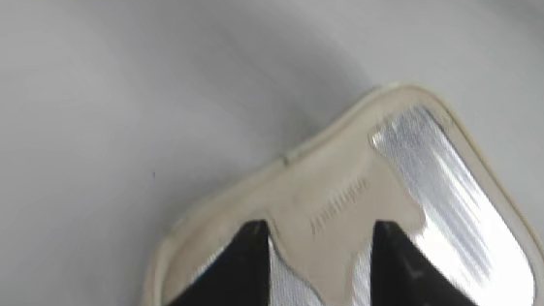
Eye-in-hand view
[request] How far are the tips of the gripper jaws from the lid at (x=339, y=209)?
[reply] 94 millimetres.
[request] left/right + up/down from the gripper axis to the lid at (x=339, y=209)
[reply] 10 millimetres right; 36 millimetres down.
